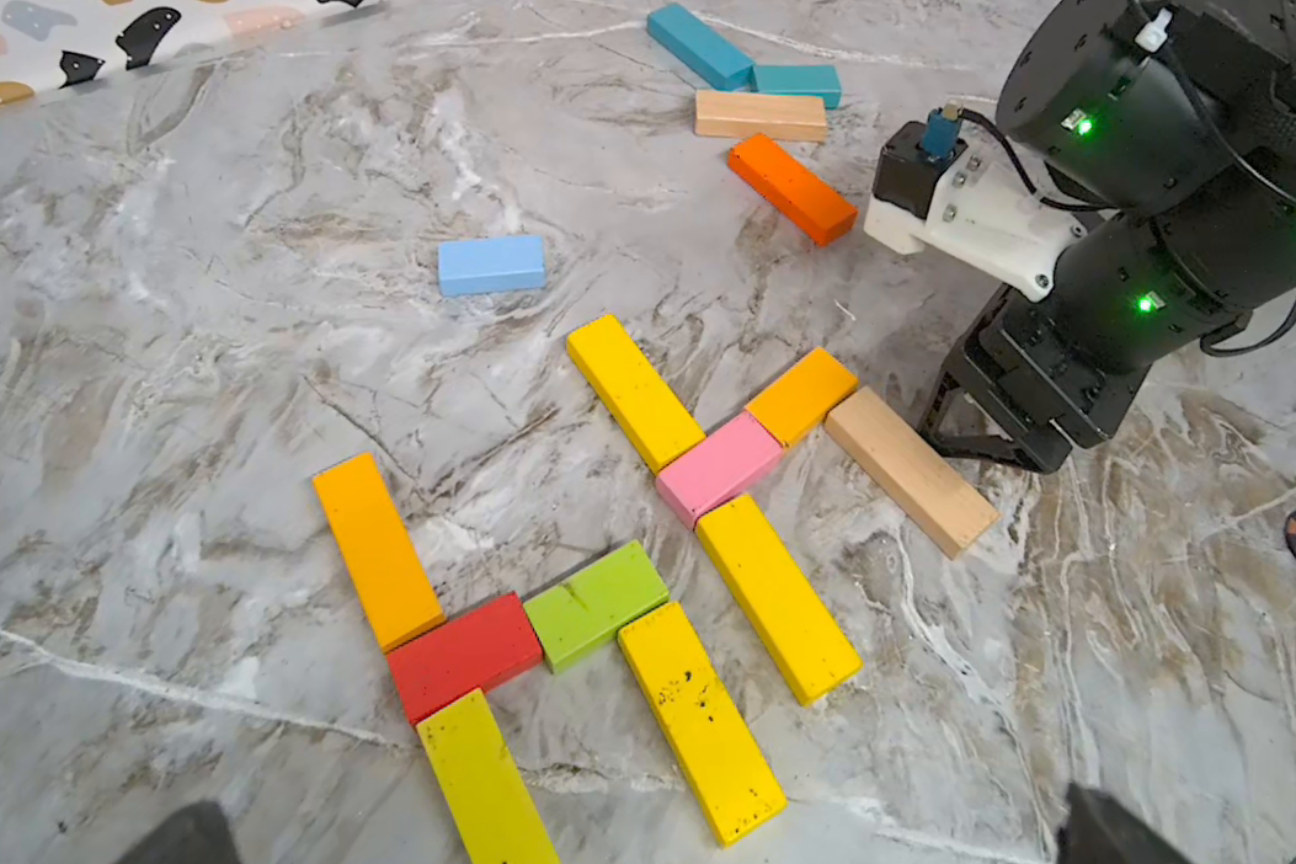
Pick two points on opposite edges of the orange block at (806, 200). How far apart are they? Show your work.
True span ≈ 9.0 cm
Edges: (740, 143), (845, 233)
Apparent span = √((845 - 740)² + (233 - 143)²) = 138 px
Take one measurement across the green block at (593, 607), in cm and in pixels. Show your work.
True span ≈ 5.8 cm
Edges: (539, 638), (656, 572)
Apparent span = √((656 - 539)² + (638 - 572)²) = 134 px
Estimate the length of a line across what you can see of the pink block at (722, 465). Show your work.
True span ≈ 6.2 cm
Edges: (670, 505), (769, 432)
Apparent span = √((769 - 670)² + (505 - 432)²) = 123 px
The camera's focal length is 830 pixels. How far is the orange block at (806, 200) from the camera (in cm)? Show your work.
Distance from the camera = focal length · true span / apparent span = 830 · 9.0 / 138 = 54.1 cm
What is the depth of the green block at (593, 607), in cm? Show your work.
Distance from the camera = focal length · true span / apparent span = 830 · 5.8 / 134 = 35.9 cm
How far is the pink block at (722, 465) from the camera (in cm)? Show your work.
Distance from the camera = focal length · true span / apparent span = 830 · 6.2 / 123 = 41.8 cm
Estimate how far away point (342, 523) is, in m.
0.381
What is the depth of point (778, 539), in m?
0.387
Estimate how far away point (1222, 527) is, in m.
0.419
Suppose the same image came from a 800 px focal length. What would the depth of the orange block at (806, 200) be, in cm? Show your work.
Distance from the camera = focal length · true span / apparent span = 800 · 9.0 / 138 = 52.2 cm
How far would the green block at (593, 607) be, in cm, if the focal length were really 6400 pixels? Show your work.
Distance from the camera = focal length · true span / apparent span = 6400 · 5.8 / 134 = 277.0 cm
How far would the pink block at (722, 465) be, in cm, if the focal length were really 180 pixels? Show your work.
Distance from the camera = focal length · true span / apparent span = 180 · 6.2 / 123 = 9.1 cm
